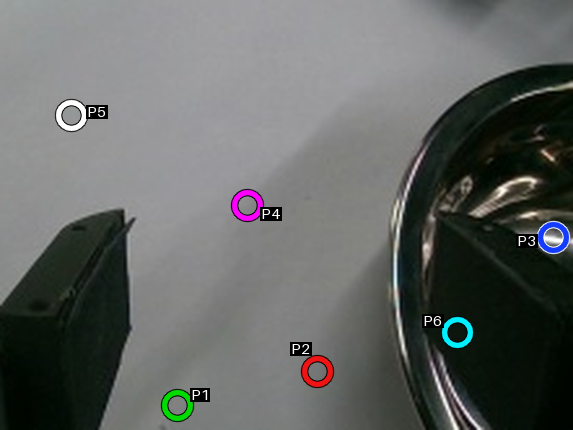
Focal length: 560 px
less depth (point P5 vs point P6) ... point P6
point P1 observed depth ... 0.14 m
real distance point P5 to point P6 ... 0.13 m
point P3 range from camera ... 0.18 m
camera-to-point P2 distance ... 0.16 m
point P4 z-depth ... 0.17 m
